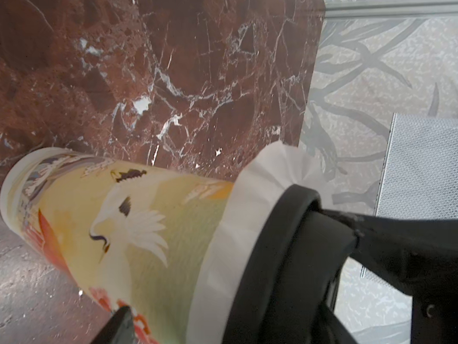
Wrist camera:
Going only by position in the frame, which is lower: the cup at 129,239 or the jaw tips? The jaw tips are lower in the frame.
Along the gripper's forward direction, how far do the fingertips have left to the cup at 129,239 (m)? 0.020 m.
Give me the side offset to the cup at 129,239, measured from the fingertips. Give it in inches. Should be 1.2 in to the left.
